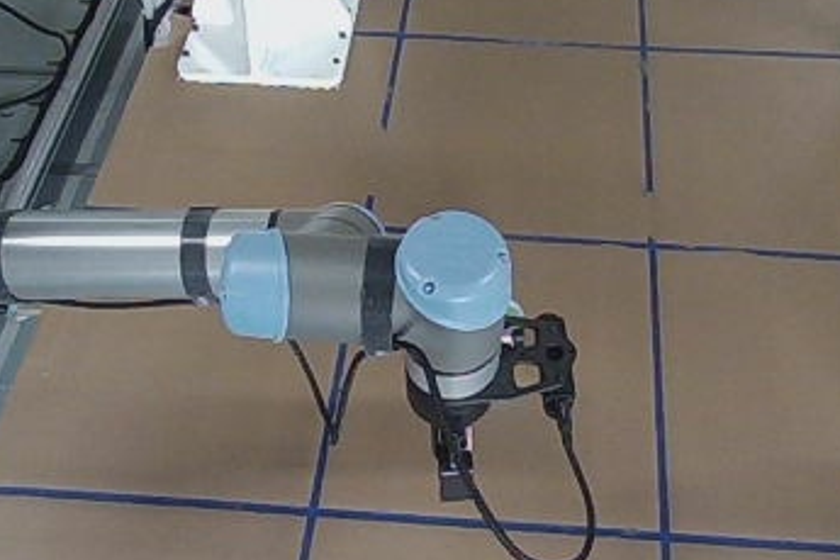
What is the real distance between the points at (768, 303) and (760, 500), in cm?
27.5
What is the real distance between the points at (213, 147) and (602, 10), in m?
0.680
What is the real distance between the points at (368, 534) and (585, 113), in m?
0.716
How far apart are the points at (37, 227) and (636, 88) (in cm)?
94.9
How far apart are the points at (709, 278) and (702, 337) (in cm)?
9.5
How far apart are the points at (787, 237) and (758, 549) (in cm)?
44.9
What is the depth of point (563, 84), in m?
1.421
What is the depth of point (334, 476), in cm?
105.0
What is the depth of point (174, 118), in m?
1.377
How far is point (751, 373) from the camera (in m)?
1.125
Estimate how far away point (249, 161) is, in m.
1.327
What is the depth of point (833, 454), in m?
1.067
